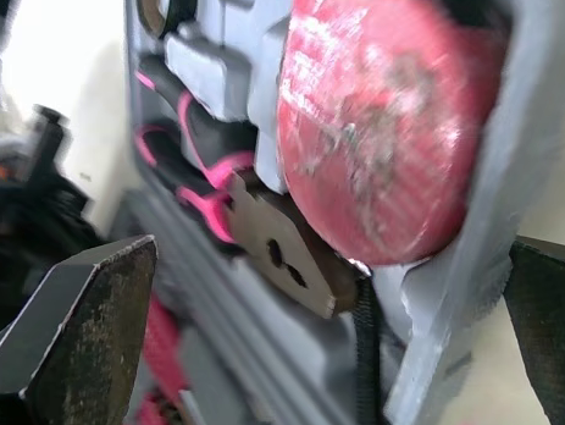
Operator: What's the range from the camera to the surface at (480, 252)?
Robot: 3.1 inches
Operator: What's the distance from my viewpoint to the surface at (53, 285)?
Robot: 2.7 inches
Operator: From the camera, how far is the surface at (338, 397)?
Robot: 5.1 inches
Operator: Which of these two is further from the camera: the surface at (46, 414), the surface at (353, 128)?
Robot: the surface at (353, 128)
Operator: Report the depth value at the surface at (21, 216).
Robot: 9.3 inches
